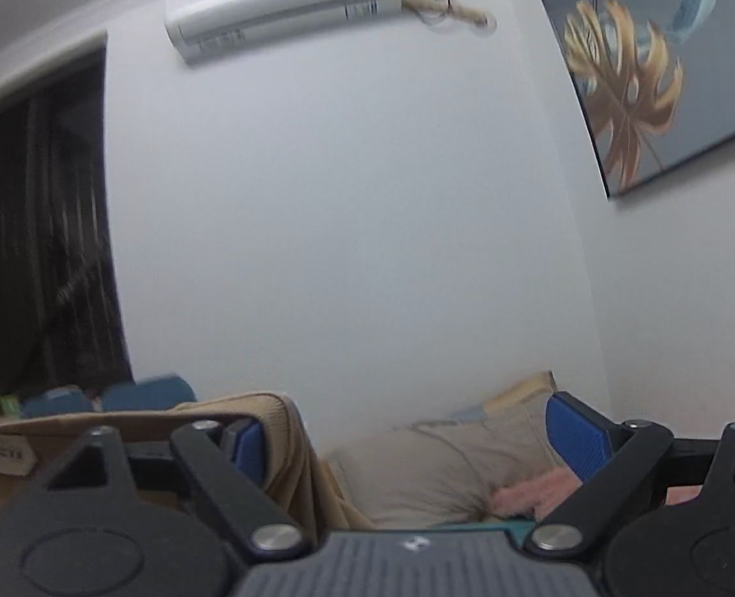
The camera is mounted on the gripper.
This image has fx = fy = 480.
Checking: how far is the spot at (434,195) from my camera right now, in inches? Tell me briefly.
The spot at (434,195) sits 56 in from the camera.

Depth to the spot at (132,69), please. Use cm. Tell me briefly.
In camera coordinates, the spot at (132,69) has a depth of 150 cm.

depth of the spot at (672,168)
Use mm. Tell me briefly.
The spot at (672,168) appears at a camera distance of 797 mm.

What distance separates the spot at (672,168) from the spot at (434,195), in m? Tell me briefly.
The distance of the spot at (672,168) from the spot at (434,195) is about 0.75 m.

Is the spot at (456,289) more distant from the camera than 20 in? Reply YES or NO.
YES

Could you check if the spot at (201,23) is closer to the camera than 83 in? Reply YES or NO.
YES

